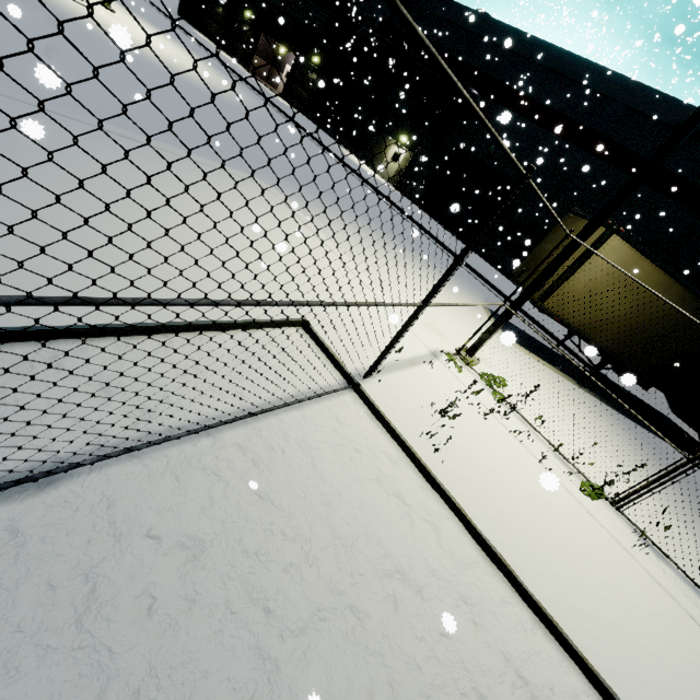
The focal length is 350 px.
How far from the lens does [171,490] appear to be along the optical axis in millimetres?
2516

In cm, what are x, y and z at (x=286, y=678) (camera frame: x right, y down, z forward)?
(-38, 196, 208)

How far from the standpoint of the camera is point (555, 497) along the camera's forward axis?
5.05 metres

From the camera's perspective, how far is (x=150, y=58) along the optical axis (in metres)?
14.4

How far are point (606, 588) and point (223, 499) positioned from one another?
454 cm

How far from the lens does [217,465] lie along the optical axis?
2830mm

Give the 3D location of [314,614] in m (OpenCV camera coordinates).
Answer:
(-0.25, 1.82, 2.42)

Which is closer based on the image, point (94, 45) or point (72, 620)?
point (72, 620)

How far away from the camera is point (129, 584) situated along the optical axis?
6.64ft

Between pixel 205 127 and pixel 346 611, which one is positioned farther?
pixel 205 127

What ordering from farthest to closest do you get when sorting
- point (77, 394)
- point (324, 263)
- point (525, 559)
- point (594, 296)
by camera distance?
point (594, 296), point (324, 263), point (525, 559), point (77, 394)

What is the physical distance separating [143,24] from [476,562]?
30.9m

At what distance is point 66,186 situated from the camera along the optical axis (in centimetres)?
430

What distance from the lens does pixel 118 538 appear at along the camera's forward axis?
7.07 feet

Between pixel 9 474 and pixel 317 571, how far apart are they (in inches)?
82.8

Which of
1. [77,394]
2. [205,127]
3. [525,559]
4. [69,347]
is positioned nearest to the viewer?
[77,394]

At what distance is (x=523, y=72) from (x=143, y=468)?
92.4 ft

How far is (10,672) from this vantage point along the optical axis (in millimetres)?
1592

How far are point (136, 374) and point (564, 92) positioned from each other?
87.0 feet

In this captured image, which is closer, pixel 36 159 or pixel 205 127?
pixel 36 159

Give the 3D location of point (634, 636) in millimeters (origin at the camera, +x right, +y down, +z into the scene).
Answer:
(3072, 3084, 3773)

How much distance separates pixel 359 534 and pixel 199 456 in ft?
4.98

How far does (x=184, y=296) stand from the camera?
394 centimetres
